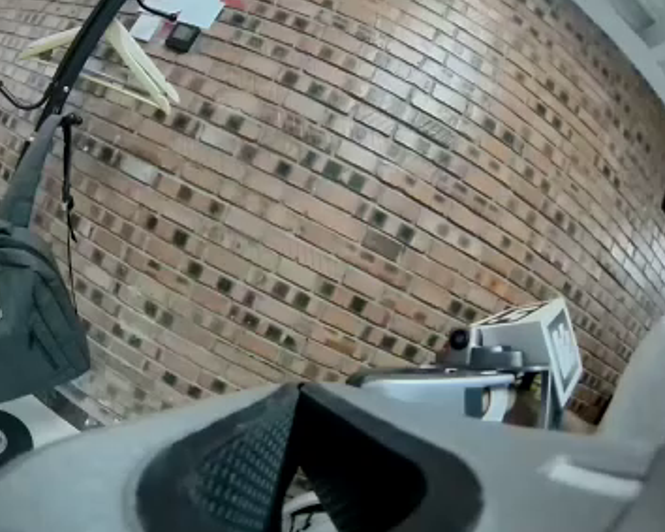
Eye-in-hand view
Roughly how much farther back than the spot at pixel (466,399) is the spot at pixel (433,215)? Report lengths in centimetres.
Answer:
About 63.9 centimeters.
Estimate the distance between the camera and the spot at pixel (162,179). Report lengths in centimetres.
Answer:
About 69.5 centimeters.
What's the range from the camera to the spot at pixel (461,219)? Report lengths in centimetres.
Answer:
About 80.6 centimeters.
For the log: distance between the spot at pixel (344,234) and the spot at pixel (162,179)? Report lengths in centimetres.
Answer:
About 54.1 centimeters.
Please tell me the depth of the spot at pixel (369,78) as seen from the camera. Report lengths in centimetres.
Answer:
About 72.0 centimeters.
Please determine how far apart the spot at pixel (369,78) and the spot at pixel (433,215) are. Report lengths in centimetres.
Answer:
About 43.5 centimeters.
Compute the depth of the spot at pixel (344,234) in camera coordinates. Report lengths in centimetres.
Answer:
About 77.3 centimeters.
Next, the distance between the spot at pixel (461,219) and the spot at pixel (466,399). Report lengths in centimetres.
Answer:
About 74.8 centimeters.
